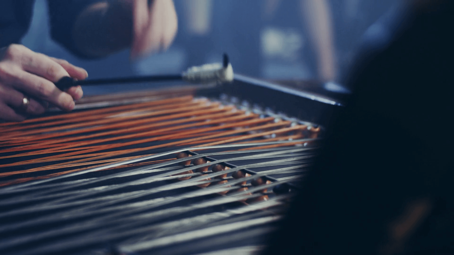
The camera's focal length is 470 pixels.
**What width must the gripper clear to close on the white yarn wrapping at (209, 74)?**
0.8 inches

**The white yarn wrapping at (209, 74) — depth?**
20.6 inches

**If you measured the white yarn wrapping at (209, 74) with a tape, what would you get along its longest side?**
2.2 inches

